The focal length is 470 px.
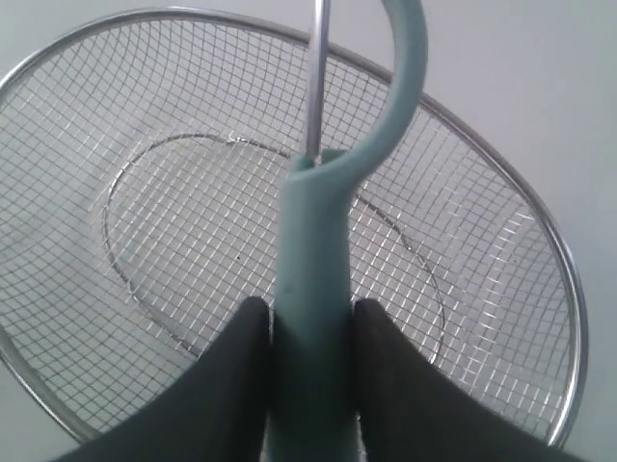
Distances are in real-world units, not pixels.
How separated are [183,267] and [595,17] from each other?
0.30m

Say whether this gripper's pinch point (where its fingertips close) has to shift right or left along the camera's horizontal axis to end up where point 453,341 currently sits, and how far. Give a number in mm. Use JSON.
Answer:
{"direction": "right", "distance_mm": 78}

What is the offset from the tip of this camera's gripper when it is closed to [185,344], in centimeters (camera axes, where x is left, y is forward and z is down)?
(6.4, 13.4, 3.8)

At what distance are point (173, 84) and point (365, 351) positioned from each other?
0.25m

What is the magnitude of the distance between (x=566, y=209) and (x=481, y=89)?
0.09 meters

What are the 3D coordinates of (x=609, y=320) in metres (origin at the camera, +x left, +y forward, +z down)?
(-0.160, 0.254, 0.057)

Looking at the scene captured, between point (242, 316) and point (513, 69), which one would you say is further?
point (513, 69)

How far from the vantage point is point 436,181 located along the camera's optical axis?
10.78 inches

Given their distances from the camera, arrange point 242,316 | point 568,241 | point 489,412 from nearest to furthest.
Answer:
point 489,412
point 242,316
point 568,241

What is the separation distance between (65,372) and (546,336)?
254mm

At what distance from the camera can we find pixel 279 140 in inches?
11.16

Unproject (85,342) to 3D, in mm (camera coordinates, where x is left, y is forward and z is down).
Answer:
(118, 255, 69)

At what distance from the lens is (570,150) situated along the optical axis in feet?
0.92

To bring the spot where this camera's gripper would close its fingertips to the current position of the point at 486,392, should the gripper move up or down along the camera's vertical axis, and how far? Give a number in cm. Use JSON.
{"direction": "down", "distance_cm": 6.0}

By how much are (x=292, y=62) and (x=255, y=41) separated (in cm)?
2.5

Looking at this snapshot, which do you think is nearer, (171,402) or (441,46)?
(171,402)

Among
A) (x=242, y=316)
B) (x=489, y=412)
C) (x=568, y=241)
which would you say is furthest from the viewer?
(x=568, y=241)

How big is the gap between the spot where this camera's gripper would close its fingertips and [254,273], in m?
0.15

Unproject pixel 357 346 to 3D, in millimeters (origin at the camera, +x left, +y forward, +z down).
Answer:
(-10, 98, 28)

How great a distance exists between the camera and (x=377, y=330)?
9.6cm

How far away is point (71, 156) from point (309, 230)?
228 millimetres

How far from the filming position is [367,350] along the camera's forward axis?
90 millimetres

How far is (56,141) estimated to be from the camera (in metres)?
0.28

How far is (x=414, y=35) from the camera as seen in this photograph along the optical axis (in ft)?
0.40

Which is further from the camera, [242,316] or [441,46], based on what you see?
[441,46]

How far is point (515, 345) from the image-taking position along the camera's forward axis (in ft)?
0.82

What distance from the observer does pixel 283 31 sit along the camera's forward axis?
23.8 cm
